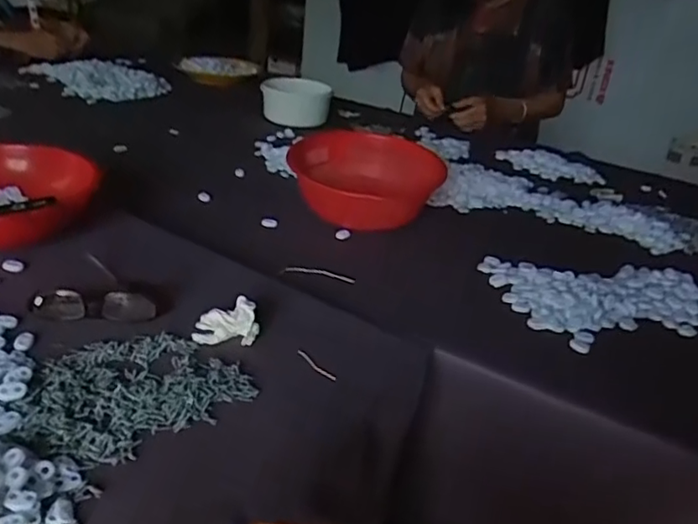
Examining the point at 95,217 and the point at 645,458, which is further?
the point at 95,217

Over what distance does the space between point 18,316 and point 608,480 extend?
0.616m

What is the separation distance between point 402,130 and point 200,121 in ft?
1.464

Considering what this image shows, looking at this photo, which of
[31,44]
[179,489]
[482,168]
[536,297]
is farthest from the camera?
[31,44]

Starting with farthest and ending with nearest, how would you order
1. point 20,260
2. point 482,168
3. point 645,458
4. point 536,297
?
point 482,168 > point 536,297 > point 20,260 > point 645,458

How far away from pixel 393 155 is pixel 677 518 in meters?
0.633

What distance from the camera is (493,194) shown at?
1.079 metres

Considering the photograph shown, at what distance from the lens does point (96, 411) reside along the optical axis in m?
0.501

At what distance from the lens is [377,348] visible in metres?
0.651

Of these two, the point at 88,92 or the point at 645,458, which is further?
the point at 88,92

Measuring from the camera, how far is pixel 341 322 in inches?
26.47

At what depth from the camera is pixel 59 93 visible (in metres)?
1.402

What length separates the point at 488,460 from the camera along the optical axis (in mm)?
666

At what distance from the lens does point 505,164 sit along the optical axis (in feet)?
4.205

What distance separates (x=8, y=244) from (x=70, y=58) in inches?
46.24

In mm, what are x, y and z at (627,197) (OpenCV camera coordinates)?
(511, -118, 1113)

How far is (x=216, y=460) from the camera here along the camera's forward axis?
1.584 ft

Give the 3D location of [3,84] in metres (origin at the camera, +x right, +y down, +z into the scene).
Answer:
(-0.783, -0.402, 1.378)

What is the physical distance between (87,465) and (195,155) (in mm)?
826

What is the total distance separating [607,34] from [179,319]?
6.896 ft

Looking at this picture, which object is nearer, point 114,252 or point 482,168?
point 114,252

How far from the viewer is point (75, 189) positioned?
76.4cm

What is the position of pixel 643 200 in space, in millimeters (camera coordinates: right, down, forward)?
(551, -115, 1135)
